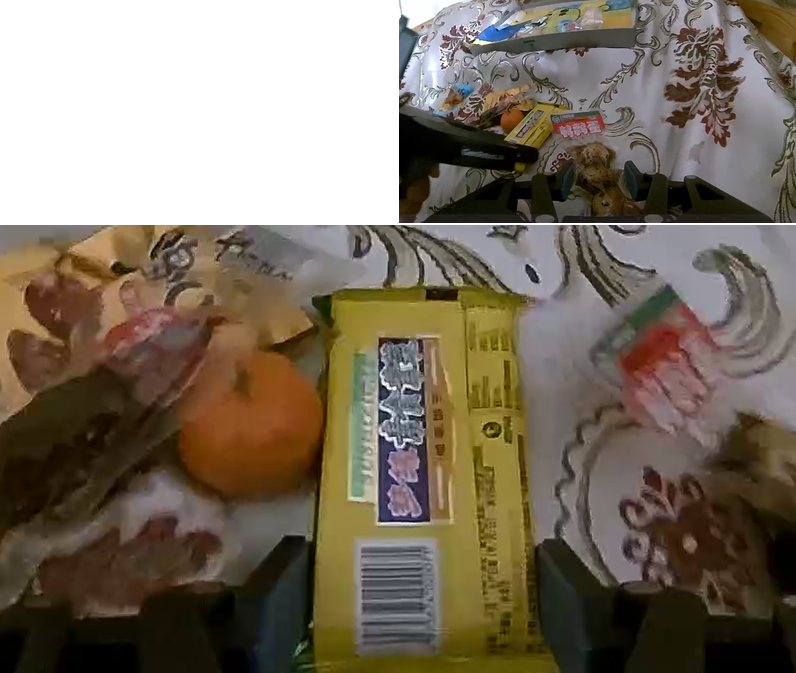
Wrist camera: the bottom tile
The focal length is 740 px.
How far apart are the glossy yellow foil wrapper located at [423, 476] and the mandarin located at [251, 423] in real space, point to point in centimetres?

4.0 cm

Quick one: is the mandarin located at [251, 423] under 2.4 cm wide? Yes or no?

no

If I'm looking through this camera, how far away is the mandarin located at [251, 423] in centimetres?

16.2 cm

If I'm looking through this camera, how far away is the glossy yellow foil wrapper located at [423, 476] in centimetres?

16.0 cm

